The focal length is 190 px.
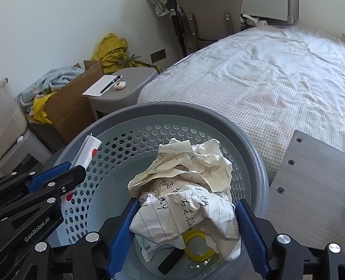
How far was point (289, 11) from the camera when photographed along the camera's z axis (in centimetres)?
80.0

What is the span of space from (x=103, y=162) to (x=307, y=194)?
293 mm

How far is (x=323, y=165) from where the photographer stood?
17.1 cm

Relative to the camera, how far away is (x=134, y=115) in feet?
0.916

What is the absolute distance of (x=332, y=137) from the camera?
0.304 metres

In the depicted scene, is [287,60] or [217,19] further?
[217,19]

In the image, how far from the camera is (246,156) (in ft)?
0.612

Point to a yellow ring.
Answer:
(198,243)

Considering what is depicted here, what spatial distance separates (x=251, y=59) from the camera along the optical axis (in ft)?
1.994

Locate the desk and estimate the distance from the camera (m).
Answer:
(324, 187), 0.152 m

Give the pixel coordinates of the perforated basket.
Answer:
(251,169)

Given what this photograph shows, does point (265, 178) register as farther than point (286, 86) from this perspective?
No

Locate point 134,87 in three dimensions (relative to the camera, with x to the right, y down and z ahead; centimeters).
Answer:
(-15.6, -21.3, 72.9)

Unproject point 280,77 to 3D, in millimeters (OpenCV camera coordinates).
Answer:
(333, -205, 491)

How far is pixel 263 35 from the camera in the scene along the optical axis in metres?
0.816

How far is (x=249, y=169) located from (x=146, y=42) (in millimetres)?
1508

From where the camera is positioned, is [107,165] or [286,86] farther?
[286,86]

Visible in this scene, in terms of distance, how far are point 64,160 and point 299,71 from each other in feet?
2.312

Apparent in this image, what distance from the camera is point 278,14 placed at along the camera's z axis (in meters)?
0.867

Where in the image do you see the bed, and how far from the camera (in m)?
(309, 78), 0.471 m

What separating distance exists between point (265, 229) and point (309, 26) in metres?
1.735
